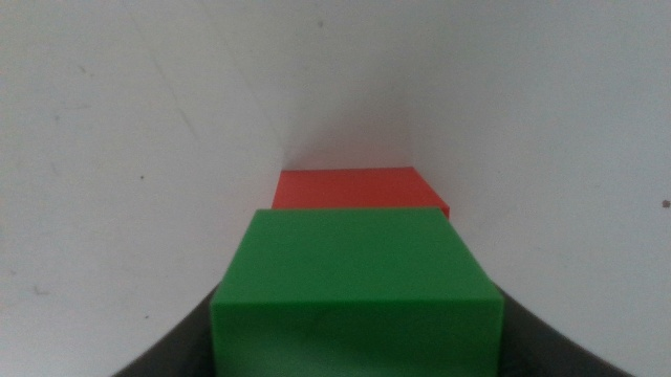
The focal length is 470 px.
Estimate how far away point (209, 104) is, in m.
0.169
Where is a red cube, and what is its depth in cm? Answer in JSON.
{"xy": [356, 191], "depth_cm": 15.3}
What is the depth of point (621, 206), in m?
0.187
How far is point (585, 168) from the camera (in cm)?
18.2
